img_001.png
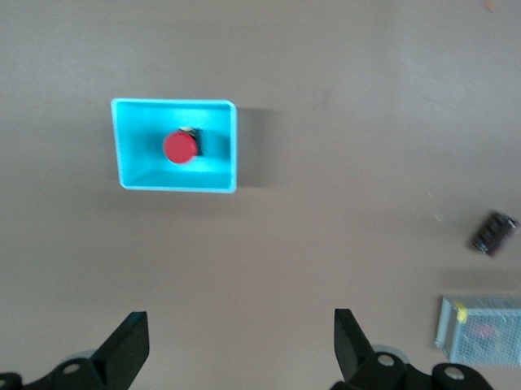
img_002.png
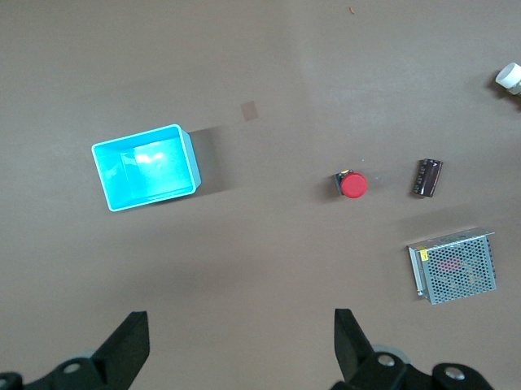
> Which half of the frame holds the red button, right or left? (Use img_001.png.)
left
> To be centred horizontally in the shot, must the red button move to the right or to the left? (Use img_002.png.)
left
